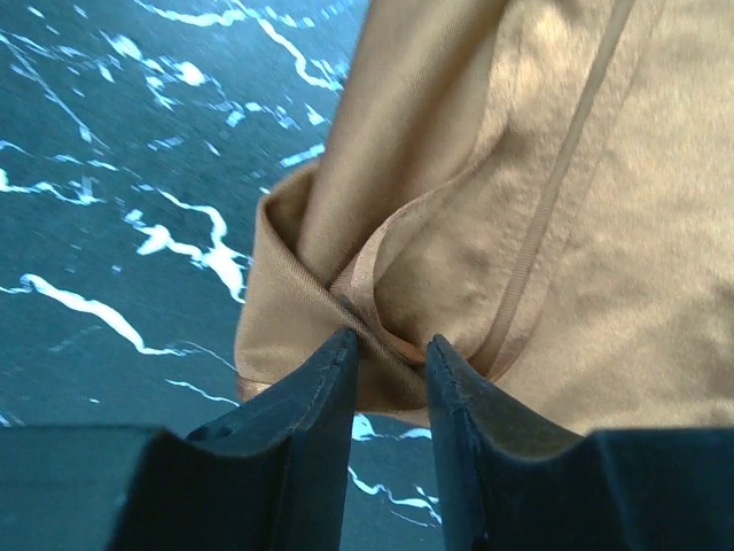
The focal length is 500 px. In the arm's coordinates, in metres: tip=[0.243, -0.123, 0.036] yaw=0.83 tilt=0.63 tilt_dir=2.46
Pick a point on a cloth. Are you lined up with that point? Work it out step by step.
Cloth: at (586, 195)
Going straight down, the gripper lands at: (389, 336)
Error right in the picture ≈ 0.058 m
Error up in the picture ≈ 0.041 m
Picture right, in the arm's axes = (cos(yaw), sin(yaw)) = (cos(0.83), sin(0.83)) = (0.675, 0.738)
Picture up, in the arm's axes = (-sin(yaw), cos(yaw)) = (-0.738, 0.675)
Move = error right * picture right + error up * picture up = 0.058 * (0.675, 0.738) + 0.041 * (-0.738, 0.675) = (0.009, 0.070) m
New position = tip + move = (0.243, -0.123) + (0.009, 0.070) = (0.252, -0.053) m
Distance to move = sqrt(0.009^2 + 0.070^2) = 0.071 m
Lined up (within 0.02 m)? 0.071 >= 0.02, so no
